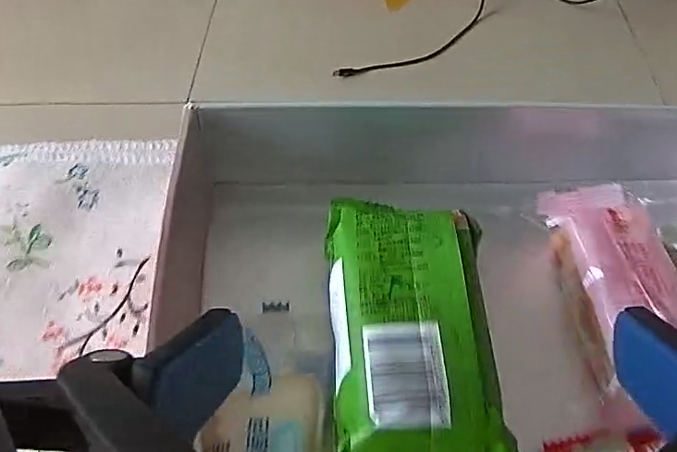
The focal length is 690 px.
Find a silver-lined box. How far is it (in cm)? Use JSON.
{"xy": [479, 145], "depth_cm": 27.4}
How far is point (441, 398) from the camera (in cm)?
17.8
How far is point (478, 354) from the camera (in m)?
0.19
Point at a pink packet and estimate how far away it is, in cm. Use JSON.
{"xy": [604, 269], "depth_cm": 23.4}
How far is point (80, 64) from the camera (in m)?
0.81
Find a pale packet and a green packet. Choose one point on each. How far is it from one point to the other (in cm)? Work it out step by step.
Pale packet: pixel (272, 417), depth ≈ 19.3 cm
Green packet: pixel (413, 342), depth ≈ 18.9 cm
Gap in the image plane ≈ 5.0 cm
Depth gap = 19.3 − 18.9 = 0.4 cm
Total distance = √(gap in the image plane² + depth gap²) = √(5.0² + 0.4²) = 5.0 cm
